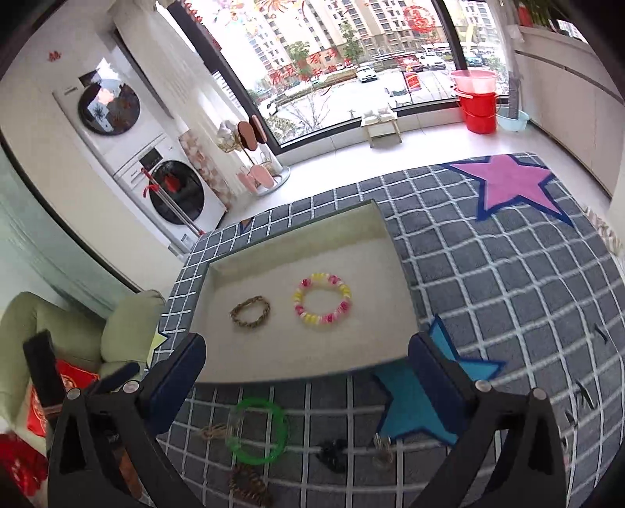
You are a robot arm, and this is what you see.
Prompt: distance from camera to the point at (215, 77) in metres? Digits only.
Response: 1.356

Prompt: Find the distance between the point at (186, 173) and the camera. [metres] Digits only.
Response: 1.539

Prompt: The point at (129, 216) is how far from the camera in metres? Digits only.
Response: 0.872

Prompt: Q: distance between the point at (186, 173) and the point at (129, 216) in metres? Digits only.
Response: 0.815

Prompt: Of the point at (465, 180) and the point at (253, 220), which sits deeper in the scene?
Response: point at (253, 220)

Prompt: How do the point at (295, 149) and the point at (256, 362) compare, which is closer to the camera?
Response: point at (256, 362)

